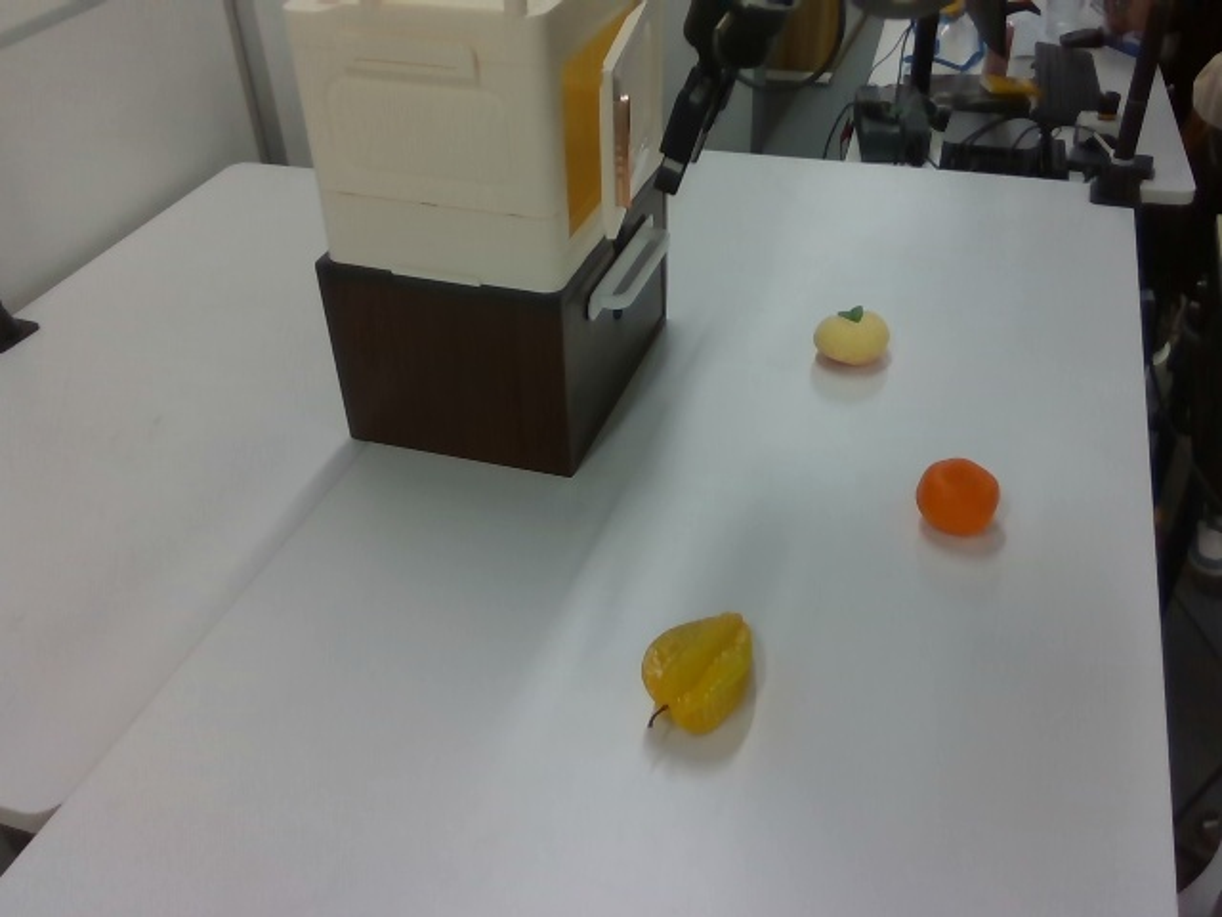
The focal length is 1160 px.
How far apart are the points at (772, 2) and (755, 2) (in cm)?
1.3
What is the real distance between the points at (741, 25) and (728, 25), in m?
0.010
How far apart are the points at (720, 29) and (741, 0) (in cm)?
2.6
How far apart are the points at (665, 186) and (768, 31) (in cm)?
15.5
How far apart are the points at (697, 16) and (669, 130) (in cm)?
9.0
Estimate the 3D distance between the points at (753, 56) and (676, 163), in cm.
10.8
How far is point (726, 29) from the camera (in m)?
0.909
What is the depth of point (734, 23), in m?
0.906
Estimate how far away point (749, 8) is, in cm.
91.9
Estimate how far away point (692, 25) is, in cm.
92.9
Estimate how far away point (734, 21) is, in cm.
90.7
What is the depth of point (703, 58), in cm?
93.0
